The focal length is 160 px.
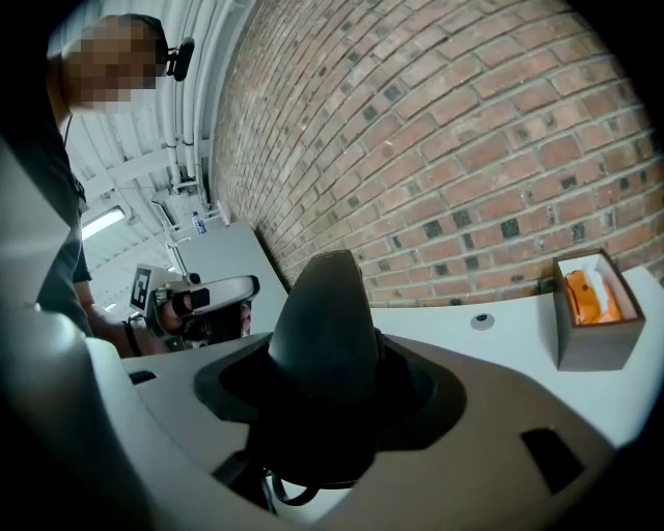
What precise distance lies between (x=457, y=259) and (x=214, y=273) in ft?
3.69

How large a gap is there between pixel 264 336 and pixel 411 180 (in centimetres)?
43.3

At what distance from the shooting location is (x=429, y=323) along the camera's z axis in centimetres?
38.0

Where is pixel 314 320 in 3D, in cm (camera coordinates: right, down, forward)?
(-1.0, 4.0, 9.7)

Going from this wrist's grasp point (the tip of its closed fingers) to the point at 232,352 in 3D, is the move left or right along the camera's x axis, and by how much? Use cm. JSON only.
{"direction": "left", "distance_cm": 4.6}

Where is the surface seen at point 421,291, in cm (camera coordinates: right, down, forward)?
(29.8, 10.6, 45.7)

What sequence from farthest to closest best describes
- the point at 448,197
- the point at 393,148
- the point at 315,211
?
the point at 315,211 → the point at 393,148 → the point at 448,197

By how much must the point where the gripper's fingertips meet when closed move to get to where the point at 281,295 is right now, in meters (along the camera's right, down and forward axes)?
(-0.324, 0.194, 0.930)

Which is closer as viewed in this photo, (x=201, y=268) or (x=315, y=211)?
(x=315, y=211)

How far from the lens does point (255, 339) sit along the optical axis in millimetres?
89

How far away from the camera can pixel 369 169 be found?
40.3cm

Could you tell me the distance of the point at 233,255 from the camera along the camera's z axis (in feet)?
2.96

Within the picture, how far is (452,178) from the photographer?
10.91 inches

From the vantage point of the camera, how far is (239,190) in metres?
1.10

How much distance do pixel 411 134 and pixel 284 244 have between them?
827mm

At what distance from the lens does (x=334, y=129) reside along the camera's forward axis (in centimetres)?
40.5

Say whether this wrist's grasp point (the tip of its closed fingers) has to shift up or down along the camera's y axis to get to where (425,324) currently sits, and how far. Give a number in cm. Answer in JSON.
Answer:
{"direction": "down", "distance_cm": 13.1}

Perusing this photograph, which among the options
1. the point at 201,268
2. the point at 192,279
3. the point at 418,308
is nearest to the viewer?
the point at 192,279

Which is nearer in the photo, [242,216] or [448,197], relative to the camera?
[448,197]

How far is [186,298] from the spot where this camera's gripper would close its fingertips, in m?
0.16

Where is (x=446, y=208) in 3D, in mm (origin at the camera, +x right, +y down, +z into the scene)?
(282, -122, 316)

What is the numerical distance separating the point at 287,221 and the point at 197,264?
60.3cm

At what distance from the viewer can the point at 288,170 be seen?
62.4 centimetres

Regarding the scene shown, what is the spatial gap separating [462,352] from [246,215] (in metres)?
1.48

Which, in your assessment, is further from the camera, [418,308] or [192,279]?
[418,308]

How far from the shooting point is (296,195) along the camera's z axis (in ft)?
2.19

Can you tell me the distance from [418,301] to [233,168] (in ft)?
4.78
